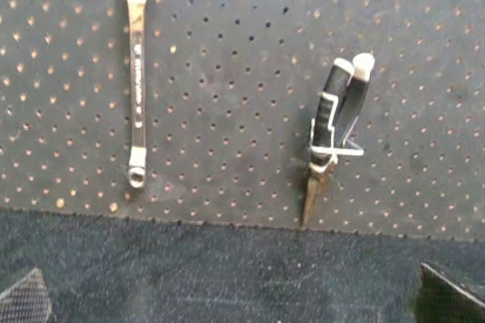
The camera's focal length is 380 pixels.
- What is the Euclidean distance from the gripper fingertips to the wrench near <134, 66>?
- 0.259 m
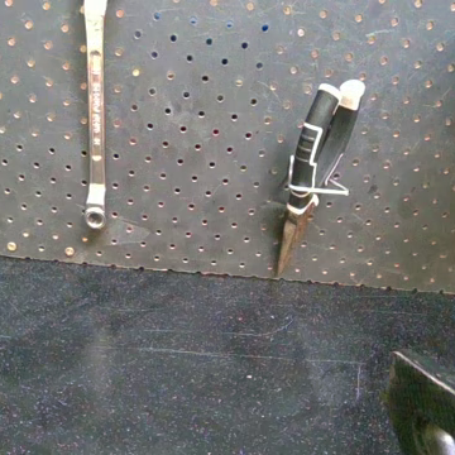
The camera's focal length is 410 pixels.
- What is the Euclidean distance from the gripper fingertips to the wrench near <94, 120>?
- 0.258 m
